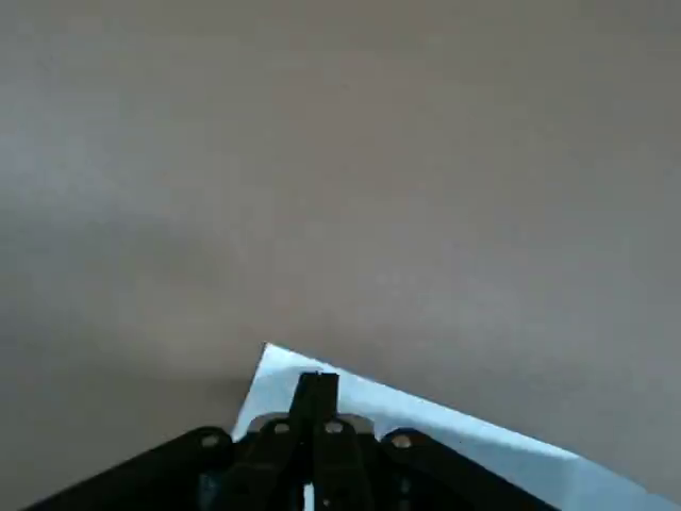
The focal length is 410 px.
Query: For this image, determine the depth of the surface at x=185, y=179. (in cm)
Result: 16 centimeters.
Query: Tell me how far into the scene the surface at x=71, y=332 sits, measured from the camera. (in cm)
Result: Roughly 15 centimeters.
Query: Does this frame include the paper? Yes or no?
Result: Yes
